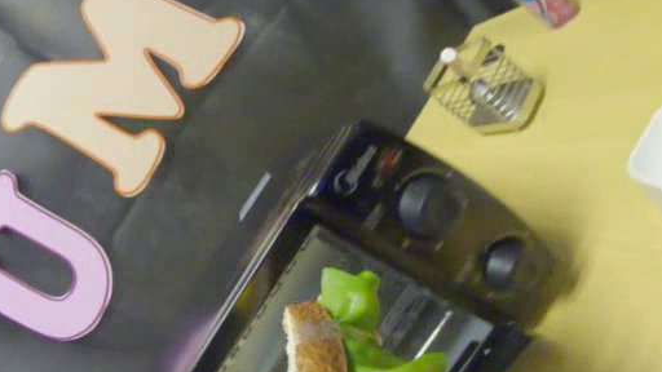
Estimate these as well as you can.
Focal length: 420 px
point [469, 189]/point [177, 299] farther from lens: point [177, 299]
point [83, 10] z-depth (meters): 0.597
point [469, 189] / point [127, 78] distance (meters): 0.617
